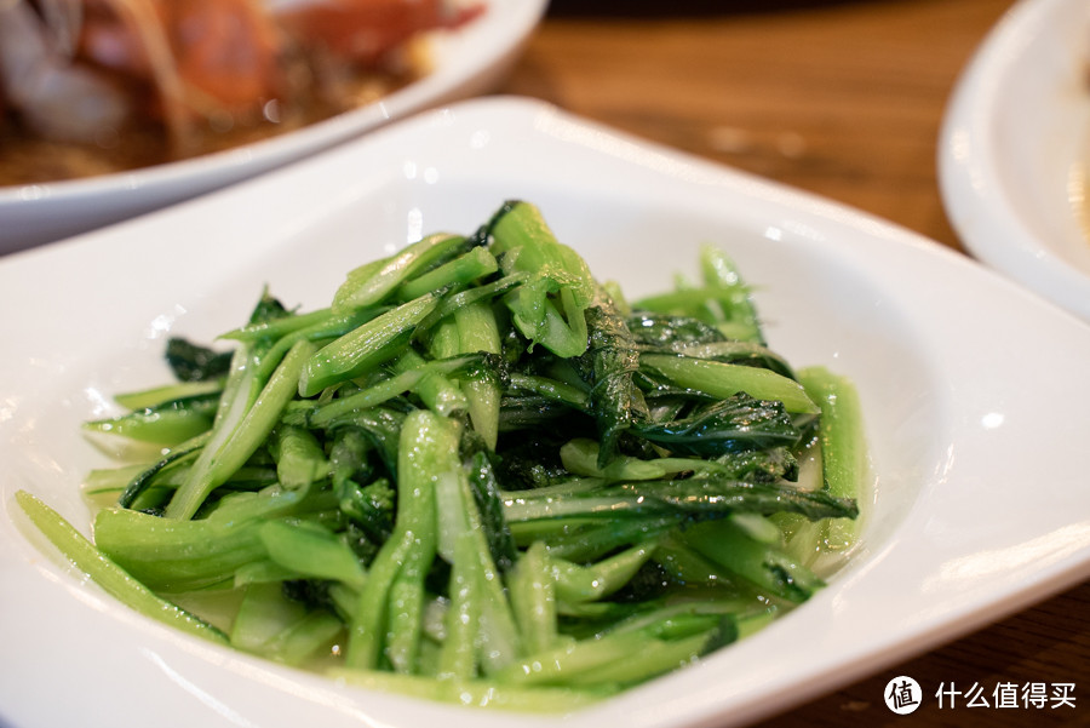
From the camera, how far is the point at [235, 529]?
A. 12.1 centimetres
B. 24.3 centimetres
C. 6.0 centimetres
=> B.
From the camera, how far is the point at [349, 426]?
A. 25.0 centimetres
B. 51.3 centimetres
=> A.
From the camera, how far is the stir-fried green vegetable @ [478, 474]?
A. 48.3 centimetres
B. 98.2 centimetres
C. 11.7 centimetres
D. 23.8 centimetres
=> D.
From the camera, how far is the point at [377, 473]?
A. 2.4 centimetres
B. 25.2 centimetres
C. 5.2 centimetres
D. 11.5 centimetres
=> B.
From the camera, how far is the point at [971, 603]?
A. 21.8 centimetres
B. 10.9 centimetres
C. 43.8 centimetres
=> A.
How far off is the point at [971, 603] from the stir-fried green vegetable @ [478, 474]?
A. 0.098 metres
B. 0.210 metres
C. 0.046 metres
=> A.
